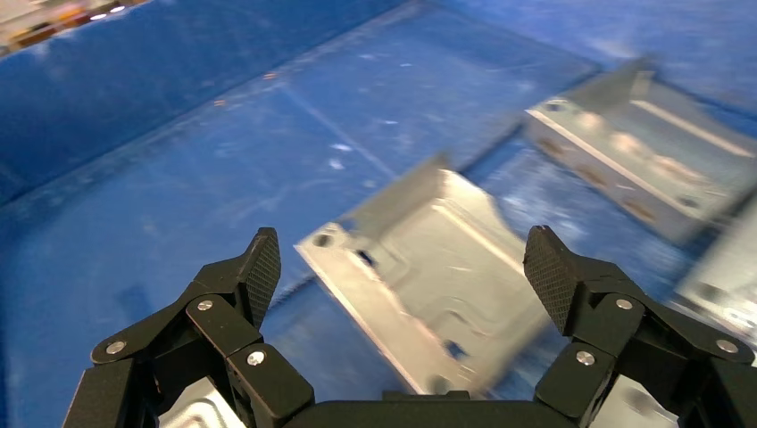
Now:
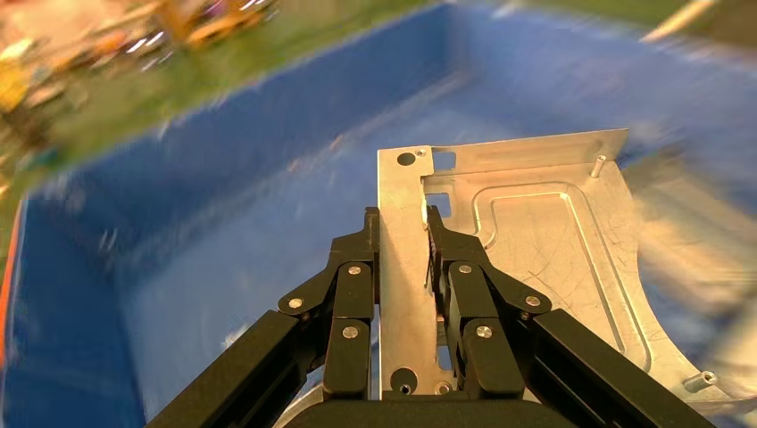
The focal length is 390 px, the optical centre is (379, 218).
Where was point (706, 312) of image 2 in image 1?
[682, 234]
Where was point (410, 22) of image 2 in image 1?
out of view
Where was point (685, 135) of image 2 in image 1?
[660, 45]
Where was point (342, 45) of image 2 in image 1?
out of view
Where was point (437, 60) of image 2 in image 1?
out of view
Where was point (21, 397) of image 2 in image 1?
out of view
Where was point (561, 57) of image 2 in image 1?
out of view
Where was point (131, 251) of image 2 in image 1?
[20, 201]
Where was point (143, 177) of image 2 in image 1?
[22, 109]
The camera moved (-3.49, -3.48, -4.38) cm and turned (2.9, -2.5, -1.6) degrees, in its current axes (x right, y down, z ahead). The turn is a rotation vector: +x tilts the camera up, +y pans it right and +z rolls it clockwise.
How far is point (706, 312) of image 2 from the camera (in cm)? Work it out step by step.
Same point in image 1: (682, 234)
Lens distortion: small
Corrected for the turn = (682, 234) rotated by (-2.9, 2.5, 1.6) degrees = (711, 264)
Parallax in y = 264 - 312 = -48 px
Pixels from centre = 264 - 218 = 46 px
Depth = (focal length · move down - pixels from centre · move ahead) / parallax = (390 · (-3.48) - 46 · (-4.38)) / (-48) = (-1357.2 - (-201.48)) / (-48) = -1155.72 / (-48) = 24.1 cm
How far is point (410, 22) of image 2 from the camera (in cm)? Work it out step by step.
Same point in image 1: out of view, so can't triangulate
Depth ≈ 40.4 cm
